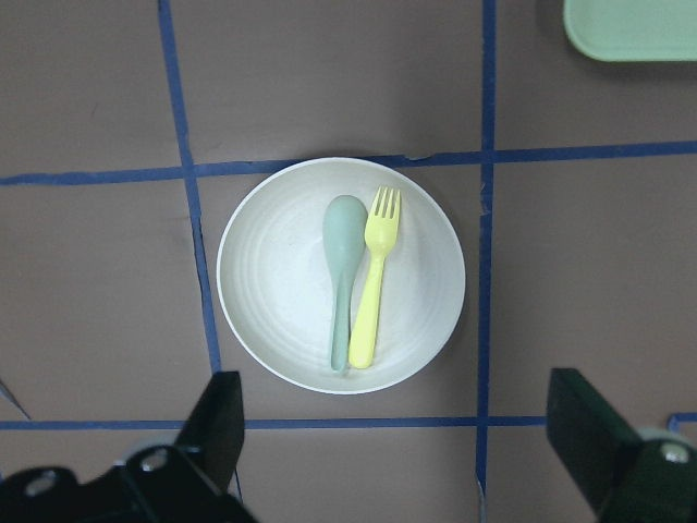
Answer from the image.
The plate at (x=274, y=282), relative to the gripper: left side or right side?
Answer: left
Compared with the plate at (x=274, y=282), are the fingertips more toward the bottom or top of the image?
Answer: bottom
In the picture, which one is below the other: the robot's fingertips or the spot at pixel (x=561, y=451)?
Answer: the spot at pixel (x=561, y=451)
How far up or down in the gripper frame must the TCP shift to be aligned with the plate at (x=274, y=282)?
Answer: down: 38 mm
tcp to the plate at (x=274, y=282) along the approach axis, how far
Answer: 274 mm
